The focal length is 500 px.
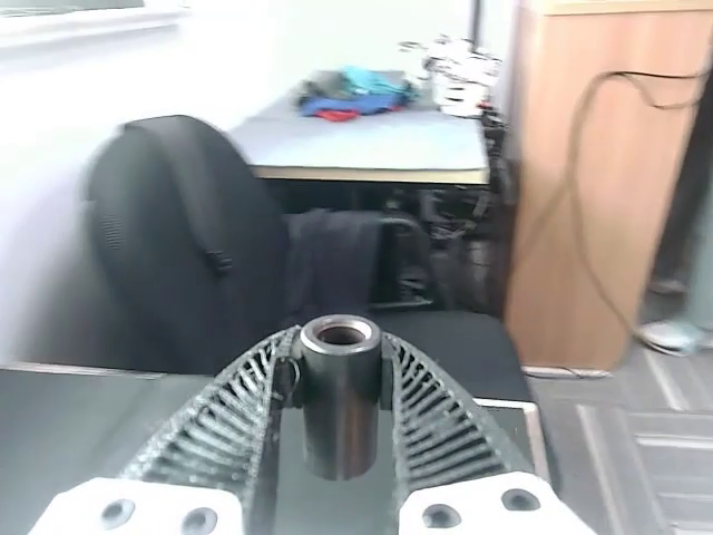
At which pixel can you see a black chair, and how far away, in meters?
(168, 234), 0.543 meters

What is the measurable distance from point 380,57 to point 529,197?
59.0cm

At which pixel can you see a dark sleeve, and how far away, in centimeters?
(340, 402), 12.1 centimeters

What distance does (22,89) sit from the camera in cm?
61.4

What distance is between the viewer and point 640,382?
1105 millimetres

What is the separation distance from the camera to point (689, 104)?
79.6 cm

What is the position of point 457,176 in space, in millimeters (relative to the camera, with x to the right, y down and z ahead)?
(150, -120, 729)

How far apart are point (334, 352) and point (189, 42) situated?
3.291 ft

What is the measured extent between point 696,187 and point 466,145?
62.7cm

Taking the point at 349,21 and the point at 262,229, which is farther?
the point at 349,21

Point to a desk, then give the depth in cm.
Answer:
(368, 138), 84.8 cm

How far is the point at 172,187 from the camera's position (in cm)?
56.2

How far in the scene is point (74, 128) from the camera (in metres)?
0.691

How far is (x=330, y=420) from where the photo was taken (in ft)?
0.407

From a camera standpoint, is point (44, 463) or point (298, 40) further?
point (298, 40)

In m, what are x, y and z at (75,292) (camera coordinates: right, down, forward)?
(-0.376, 0.044, 0.688)

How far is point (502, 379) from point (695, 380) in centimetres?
65.8

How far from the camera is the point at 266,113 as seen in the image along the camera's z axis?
1.009 meters

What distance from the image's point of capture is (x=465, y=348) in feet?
2.560

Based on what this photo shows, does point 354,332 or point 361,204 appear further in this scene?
point 361,204
